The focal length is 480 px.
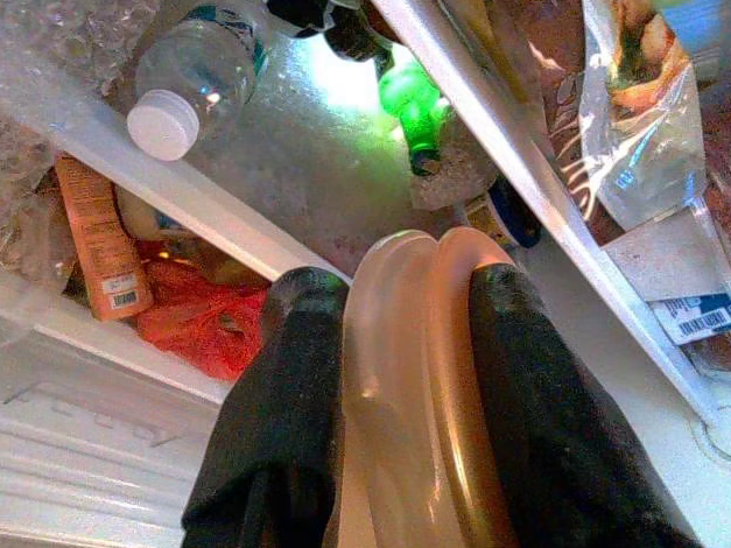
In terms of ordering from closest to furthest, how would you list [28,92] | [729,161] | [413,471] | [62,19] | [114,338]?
[413,471], [62,19], [28,92], [729,161], [114,338]

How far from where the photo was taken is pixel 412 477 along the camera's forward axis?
0.066m

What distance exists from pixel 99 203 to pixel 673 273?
1.298 feet

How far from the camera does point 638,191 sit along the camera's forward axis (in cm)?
18.0

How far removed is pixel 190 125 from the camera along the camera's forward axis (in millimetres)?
226

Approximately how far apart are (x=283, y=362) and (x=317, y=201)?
29.9cm

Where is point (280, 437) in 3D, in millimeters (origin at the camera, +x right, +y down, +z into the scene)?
(-10, 19, 56)

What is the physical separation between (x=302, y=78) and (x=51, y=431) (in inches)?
20.36

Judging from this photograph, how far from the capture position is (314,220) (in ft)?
1.117

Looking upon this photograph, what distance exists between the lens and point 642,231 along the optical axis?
0.739ft

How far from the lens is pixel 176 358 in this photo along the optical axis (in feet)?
1.416

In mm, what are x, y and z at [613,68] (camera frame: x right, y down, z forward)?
(79, -65, 148)

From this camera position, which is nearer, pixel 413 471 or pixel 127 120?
pixel 413 471

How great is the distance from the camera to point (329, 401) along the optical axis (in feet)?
0.200

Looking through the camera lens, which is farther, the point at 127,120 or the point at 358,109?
the point at 358,109

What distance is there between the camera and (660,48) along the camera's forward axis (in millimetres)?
162

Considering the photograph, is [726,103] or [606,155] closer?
[606,155]

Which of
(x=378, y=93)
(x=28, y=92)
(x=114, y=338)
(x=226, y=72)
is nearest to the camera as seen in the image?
(x=28, y=92)

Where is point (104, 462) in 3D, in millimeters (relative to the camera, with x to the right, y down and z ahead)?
(-336, 242, 604)

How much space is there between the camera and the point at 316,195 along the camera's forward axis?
35.6cm

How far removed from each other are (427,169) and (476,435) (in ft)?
1.359

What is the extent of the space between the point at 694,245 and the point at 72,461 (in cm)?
67.5

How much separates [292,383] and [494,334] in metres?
0.031
